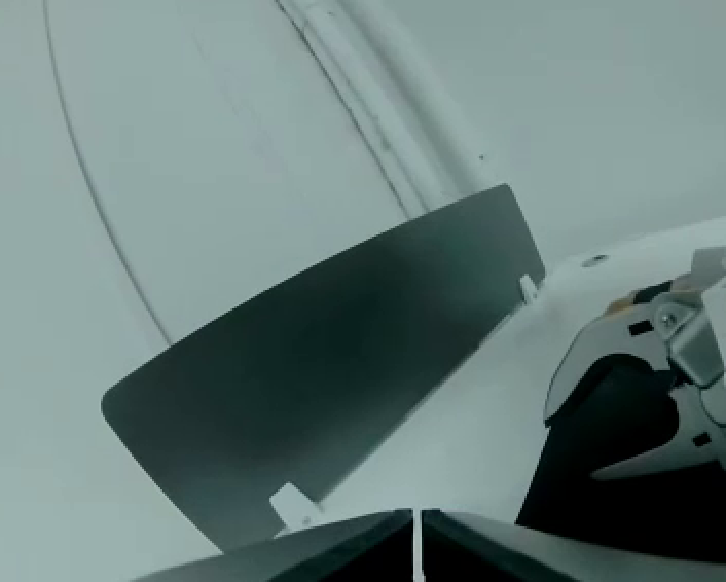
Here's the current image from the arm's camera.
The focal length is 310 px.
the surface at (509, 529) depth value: 0.06 m
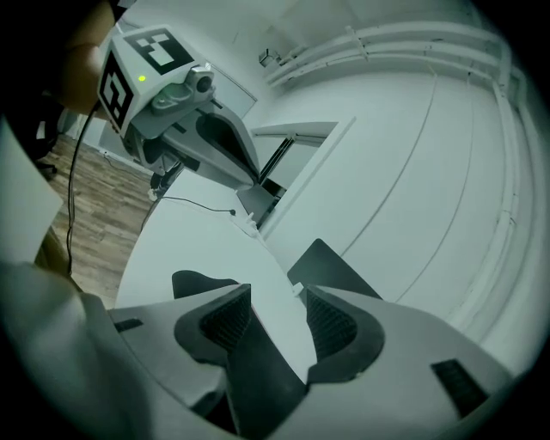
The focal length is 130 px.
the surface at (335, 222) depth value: 0.63 m
